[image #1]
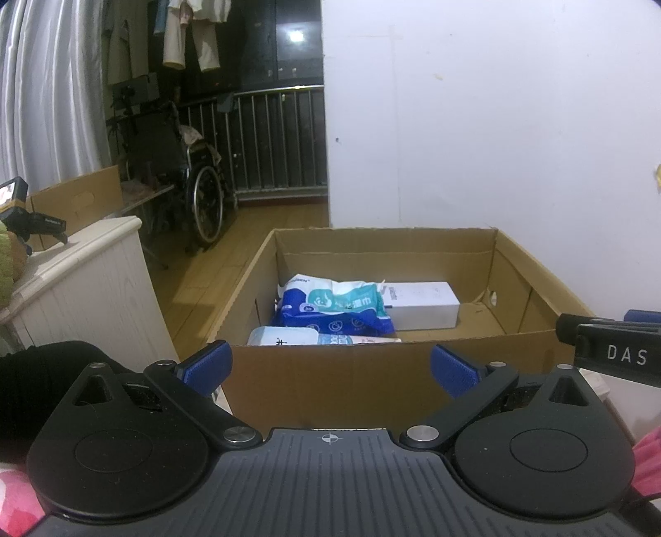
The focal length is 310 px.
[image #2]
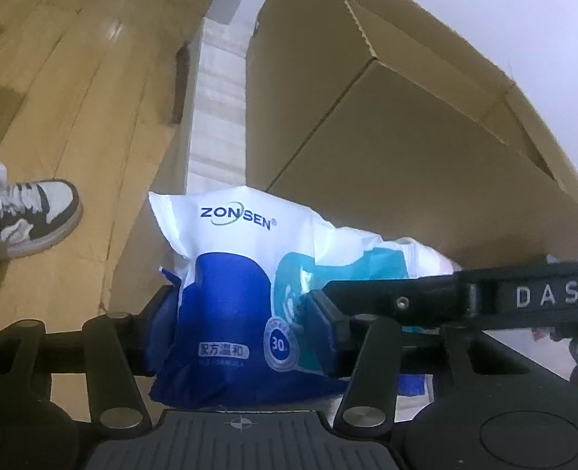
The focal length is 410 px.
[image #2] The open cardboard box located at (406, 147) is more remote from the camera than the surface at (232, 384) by 7 cm.
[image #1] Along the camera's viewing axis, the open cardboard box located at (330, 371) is 22 cm out.
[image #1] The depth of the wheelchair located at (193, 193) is 157 cm.
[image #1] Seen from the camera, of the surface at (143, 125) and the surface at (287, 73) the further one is the surface at (287, 73).
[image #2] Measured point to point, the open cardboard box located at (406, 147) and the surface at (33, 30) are 112 cm apart.
